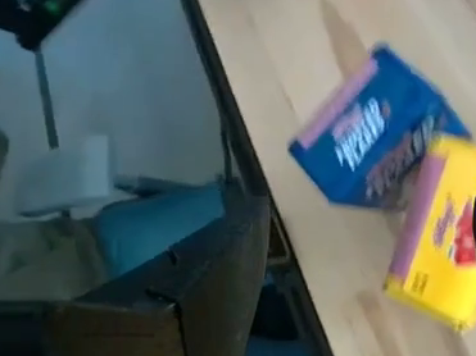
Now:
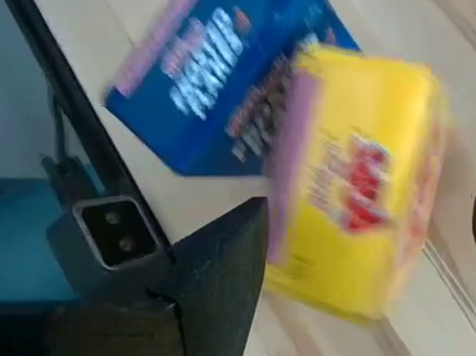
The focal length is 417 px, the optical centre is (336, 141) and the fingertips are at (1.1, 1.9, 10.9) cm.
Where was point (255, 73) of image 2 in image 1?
[390, 142]
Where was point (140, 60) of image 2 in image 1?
[318, 126]
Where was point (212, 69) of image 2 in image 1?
[363, 137]
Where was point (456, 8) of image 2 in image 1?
out of view
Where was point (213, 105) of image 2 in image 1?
[360, 161]
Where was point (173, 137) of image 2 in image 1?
[332, 178]
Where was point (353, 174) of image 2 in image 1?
[461, 224]
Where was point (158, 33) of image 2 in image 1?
[330, 110]
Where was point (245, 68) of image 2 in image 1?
[384, 138]
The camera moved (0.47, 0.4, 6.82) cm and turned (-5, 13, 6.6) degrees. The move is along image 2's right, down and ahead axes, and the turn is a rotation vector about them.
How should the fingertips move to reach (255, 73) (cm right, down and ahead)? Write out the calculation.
In image 1: (390, 142)
Lens distortion: small
With the camera's turn undone = (390, 142) rotated by (5, -13, -6.6) degrees = (293, 105)
Parallax in x = 293 - 255 = 38 px
Pixels from centre = 293 - 336 = -43 px
Depth = (focal length · move right - pixels from centre · move ahead) / parallax = (417 · 0.47 - (-43) · 6.82) / 38 = (195.99 - (-293.26)) / 38 = 489.25 / 38 = 12.9 cm
Right of the camera = (x - centre x) · depth / focal length = (255 - 336) · 12.9 / 417 = -2.5 cm
Down from the camera = (y - centre y) · depth / focal length = (73 - 141) · 12.9 / 417 = -2.1 cm
Offset = (right, down, depth) - fingertips = (-2.5, -2.1, 12.9) - (1.1, 1.9, 10.9) = (-3.6, -4.0, 2.0) cm
If I closed now, would that point be between the fingertips? no
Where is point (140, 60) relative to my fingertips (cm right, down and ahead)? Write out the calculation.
In image 1: (318, 126)
Lens distortion: small
With the camera's turn undone = (318, 126) rotated by (5, -13, -6.6) degrees = (216, 96)
Parallax in x = 216 - 140 = 76 px
Pixels from centre = 216 - 336 = -120 px
Depth = (focal length · move right - pixels from centre · move ahead) / parallax = (417 · 0.47 - (-120) · 6.82) / 76 = (195.99 - (-818.4)) / 76 = 1014.39 / 76 = 13.3 cm
Right of the camera = (x - centre x) · depth / focal length = (140 - 336) · 13.3 / 417 = -6.3 cm
Down from the camera = (y - centre y) · depth / focal length = (60 - 141) · 13.3 / 417 = -2.6 cm
Offset = (right, down, depth) - fingertips = (-6.3, -2.6, 13.3) - (1.1, 1.9, 10.9) = (-7.4, -4.5, 2.4) cm
If I closed now, would that point be between the fingertips? no
